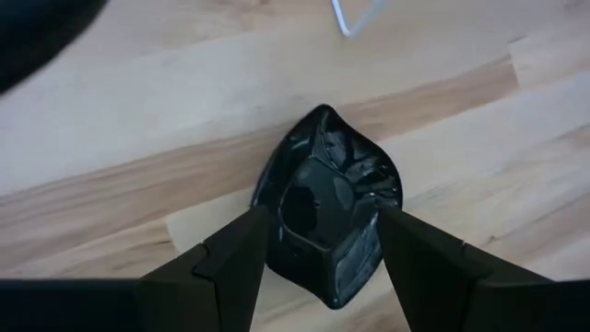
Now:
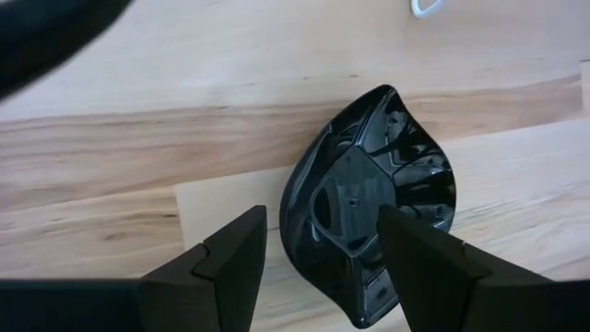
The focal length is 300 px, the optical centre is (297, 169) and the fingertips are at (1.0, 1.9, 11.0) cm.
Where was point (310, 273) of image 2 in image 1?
[283, 269]
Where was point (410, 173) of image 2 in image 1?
[360, 173]
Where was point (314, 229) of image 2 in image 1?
[285, 232]
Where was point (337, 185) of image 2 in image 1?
[300, 192]
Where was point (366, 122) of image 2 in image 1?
[314, 136]
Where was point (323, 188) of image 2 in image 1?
[286, 197]
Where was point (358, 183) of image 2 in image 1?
[318, 188]
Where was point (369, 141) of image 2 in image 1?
[320, 152]
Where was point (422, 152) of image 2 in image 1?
[365, 155]
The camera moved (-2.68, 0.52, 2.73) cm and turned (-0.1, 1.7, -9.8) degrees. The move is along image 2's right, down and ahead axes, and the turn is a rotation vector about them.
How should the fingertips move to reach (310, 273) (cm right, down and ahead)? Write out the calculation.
In image 1: (283, 269)
Lens distortion: small
Corrected for the turn = (283, 269) rotated by (0.1, -1.7, 9.8) degrees = (257, 264)
Shift in x = 257 - 310 = -53 px
Pixels from centre = 257 - 297 = -40 px
Depth = (focal length * move right - pixels from centre * move ahead) / shift = (300 * (-2.68) - (-40) * 2.73) / (-53) = (-804 - (-109.2)) / (-53) = -694.8 / (-53) = 13.1 cm
Right of the camera = (x - centre x) * depth / focal length = (310 - 297) * 13.1 / 300 = 0.6 cm
Down from the camera = (y - centre y) * depth / focal length = (273 - 169) * 13.1 / 300 = 4.5 cm
From the fingertips = (right, down, depth) - fingertips = (0.6, 4.5, 13.1) - (1.0, 1.9, 11.0) = (-0.4, 2.6, 2.1) cm
Is that point where the fingertips would close? no
